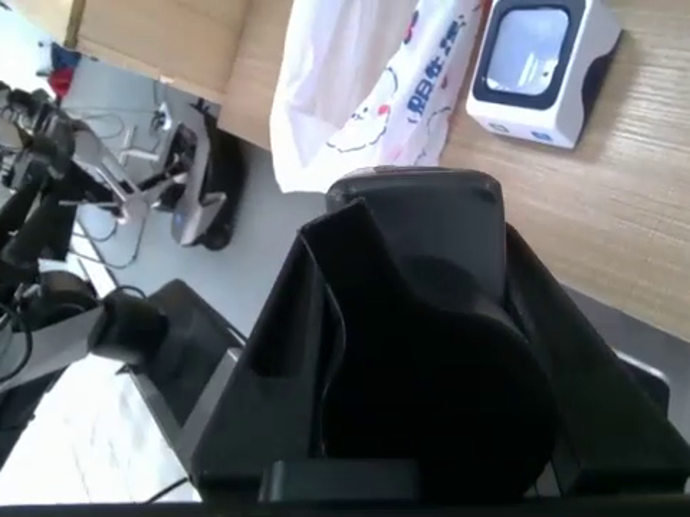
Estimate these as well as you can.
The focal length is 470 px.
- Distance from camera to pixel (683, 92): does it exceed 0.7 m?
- nope
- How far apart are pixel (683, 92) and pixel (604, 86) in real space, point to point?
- 0.062 m
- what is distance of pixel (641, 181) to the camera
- 0.366 m
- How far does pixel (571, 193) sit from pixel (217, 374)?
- 0.410 m
